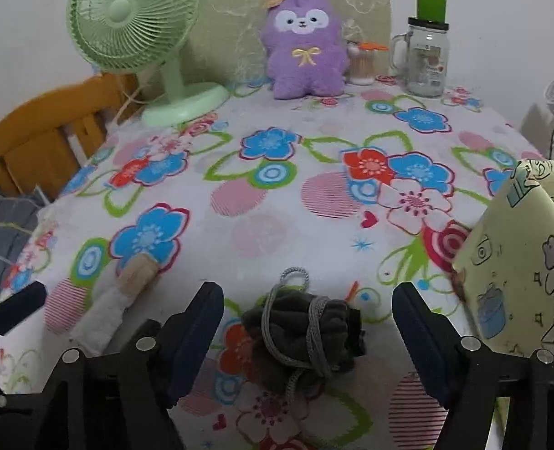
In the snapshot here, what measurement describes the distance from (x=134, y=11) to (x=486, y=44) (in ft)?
2.281

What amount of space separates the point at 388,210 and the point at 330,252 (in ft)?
0.218

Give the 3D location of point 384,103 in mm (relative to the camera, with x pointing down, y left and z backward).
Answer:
(-189, -164, -385)

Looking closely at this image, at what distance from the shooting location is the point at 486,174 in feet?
0.780

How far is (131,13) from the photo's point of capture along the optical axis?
0.253 meters

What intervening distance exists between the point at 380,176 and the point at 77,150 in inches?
31.54

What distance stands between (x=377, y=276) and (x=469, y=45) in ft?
1.998

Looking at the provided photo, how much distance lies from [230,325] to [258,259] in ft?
0.181

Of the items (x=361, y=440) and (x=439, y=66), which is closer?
(x=361, y=440)

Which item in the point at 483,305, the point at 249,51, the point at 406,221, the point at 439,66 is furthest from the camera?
the point at 249,51

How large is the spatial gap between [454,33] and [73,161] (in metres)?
1.046

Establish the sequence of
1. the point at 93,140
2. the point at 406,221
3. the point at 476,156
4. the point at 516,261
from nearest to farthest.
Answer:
the point at 516,261, the point at 406,221, the point at 476,156, the point at 93,140

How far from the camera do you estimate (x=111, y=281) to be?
0.206 meters

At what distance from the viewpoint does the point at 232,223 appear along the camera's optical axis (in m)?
0.236

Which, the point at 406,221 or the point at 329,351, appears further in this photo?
the point at 406,221

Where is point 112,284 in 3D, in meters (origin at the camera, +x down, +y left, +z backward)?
(0.051, 0.139, -0.204)

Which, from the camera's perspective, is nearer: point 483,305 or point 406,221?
point 483,305

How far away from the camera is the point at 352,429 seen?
11.5cm

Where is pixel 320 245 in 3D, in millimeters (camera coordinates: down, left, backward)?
(15, -32, -207)

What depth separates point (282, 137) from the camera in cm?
33.1

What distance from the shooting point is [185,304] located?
185mm

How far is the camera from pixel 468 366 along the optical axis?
5.8 centimetres

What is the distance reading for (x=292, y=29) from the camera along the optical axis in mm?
376
